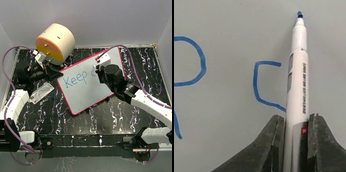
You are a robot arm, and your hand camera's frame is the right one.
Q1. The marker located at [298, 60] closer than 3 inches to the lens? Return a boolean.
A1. False

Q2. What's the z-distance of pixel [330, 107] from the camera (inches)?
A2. 9.1 inches

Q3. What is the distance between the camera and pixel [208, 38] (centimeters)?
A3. 20.1 centimeters

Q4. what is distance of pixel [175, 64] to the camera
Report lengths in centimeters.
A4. 21.2 centimeters

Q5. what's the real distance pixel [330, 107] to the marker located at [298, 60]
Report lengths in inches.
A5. 3.0 inches

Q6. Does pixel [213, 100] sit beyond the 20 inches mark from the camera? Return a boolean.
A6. False

